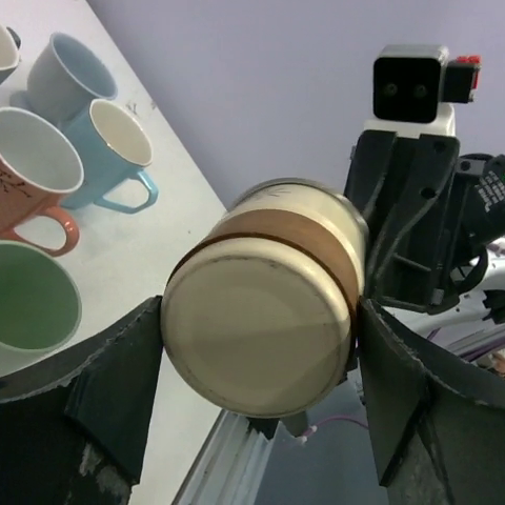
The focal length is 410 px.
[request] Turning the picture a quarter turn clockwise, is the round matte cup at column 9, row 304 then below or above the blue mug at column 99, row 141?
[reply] Above.
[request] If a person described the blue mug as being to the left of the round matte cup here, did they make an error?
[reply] Yes.
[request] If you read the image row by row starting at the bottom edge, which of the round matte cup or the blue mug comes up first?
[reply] The round matte cup.
